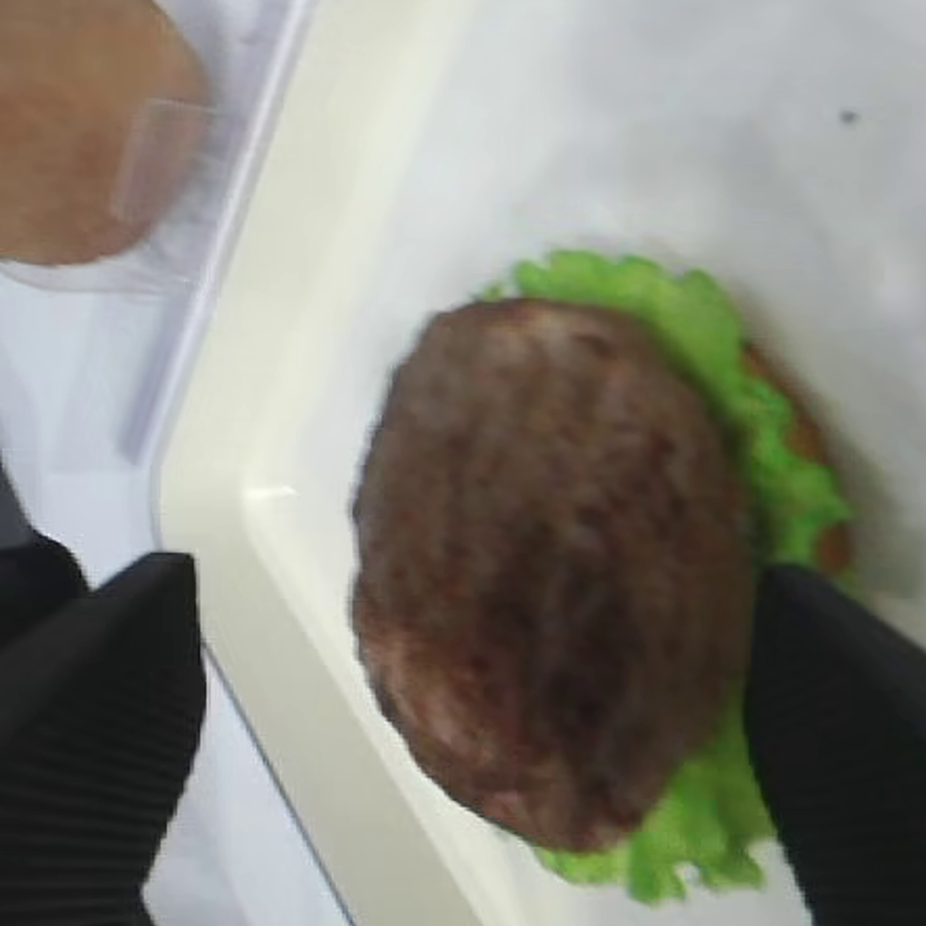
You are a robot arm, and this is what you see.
How far must the end effector move forward until its tips are level with the lettuce (inches)? Leave out the unit.
1.0
What lateral offset separates the lettuce from the gripper's fingertips (inches)? Leave out the unit. Positive means right.
1.4
Before grasping, in my camera's picture, do I need to go up or down to point straight at the lettuce?
down
